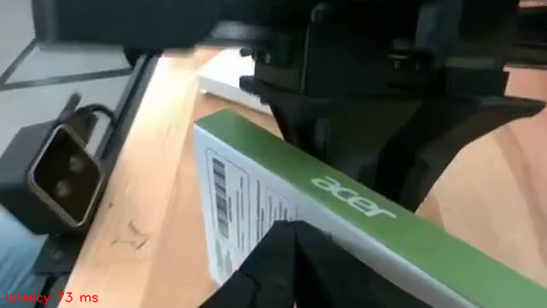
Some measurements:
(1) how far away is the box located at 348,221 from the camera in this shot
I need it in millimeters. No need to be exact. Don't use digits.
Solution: ninety-three millimetres
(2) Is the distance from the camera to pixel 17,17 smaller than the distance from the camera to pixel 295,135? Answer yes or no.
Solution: no
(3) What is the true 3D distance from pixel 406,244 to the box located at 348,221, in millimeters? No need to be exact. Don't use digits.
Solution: fourteen millimetres
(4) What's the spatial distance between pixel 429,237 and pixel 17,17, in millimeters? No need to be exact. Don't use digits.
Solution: two thousand eight hundred nineteen millimetres
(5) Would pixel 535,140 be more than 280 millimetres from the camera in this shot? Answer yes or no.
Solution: no
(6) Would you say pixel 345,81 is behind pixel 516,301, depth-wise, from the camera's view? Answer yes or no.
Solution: yes
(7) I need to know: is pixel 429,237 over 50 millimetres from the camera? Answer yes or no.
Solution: yes
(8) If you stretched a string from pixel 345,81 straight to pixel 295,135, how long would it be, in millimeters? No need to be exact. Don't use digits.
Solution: twenty-four millimetres
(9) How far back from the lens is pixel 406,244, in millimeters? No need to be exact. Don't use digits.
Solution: eighty-seven millimetres
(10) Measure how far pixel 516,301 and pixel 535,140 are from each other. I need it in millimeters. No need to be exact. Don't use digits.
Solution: one hundred fifty-eight millimetres
